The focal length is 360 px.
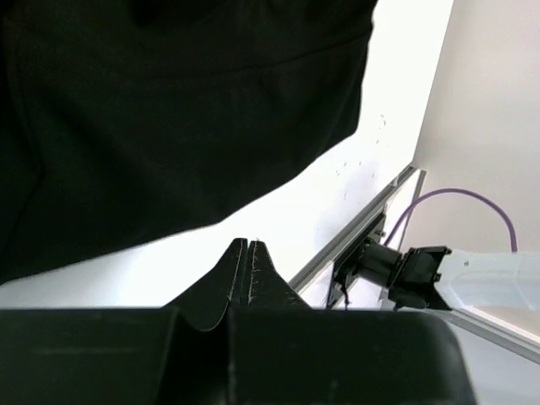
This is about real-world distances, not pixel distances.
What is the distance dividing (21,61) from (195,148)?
95 millimetres

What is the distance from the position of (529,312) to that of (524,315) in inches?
0.51

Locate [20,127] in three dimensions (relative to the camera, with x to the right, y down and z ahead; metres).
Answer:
(-0.086, -0.026, 0.122)

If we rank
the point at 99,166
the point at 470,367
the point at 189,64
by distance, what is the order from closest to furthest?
the point at 99,166 → the point at 189,64 → the point at 470,367

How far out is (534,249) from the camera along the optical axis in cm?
71.1

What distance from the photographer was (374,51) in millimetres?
382

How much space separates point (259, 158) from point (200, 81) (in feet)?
0.243

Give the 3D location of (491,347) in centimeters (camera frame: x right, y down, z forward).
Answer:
(48.9, 32.0, 79.8)

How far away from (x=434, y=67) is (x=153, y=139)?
1.930 ft

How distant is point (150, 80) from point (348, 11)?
0.190 m

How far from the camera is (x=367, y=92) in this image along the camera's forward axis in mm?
406

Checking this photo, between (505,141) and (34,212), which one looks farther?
(505,141)

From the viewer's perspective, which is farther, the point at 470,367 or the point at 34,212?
the point at 470,367

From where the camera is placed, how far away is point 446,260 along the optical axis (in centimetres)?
49.5

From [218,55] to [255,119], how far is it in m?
0.054

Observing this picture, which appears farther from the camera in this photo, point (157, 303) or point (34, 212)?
point (157, 303)

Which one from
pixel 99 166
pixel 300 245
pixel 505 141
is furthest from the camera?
pixel 505 141

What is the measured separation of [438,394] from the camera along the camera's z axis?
0.030m

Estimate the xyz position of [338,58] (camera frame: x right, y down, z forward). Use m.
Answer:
(0.055, -0.116, 0.292)

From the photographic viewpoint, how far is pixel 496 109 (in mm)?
661

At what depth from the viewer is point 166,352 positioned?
0.037m

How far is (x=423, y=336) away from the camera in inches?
1.30

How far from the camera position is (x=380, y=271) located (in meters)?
0.555
